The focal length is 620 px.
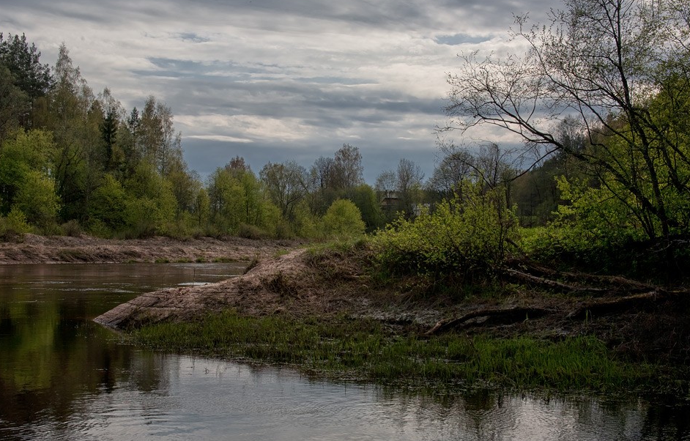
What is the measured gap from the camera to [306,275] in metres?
20.0

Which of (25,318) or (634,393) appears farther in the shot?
(25,318)

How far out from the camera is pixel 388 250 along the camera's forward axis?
64.1 ft

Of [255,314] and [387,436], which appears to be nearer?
[387,436]

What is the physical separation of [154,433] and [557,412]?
5521mm

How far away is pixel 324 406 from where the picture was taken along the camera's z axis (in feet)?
30.2

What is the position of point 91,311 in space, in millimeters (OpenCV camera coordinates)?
(-8381, 3023, 20580)

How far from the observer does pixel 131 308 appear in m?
18.2

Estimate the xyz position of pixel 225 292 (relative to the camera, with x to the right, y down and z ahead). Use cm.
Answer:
(-357, 216, 1859)

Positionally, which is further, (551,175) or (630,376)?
(551,175)

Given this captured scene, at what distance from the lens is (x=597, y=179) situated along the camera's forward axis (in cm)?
1572

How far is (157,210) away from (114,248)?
19.0m

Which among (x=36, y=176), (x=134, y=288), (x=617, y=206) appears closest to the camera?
(x=617, y=206)

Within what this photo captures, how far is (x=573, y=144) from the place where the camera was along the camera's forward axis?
1854 cm

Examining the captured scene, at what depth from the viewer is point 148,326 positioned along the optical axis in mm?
16381

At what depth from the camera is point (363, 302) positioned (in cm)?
1790

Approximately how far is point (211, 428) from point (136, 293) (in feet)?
65.0

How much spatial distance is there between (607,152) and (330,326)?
310 inches

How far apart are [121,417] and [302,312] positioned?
8825mm

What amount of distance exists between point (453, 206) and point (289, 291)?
20.3 ft

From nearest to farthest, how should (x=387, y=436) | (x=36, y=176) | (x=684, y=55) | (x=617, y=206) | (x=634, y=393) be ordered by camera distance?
(x=387, y=436) < (x=634, y=393) < (x=684, y=55) < (x=617, y=206) < (x=36, y=176)

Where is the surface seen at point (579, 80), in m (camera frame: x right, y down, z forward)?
(5.56, -3.31, 14.93)

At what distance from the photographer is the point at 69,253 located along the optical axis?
185 feet
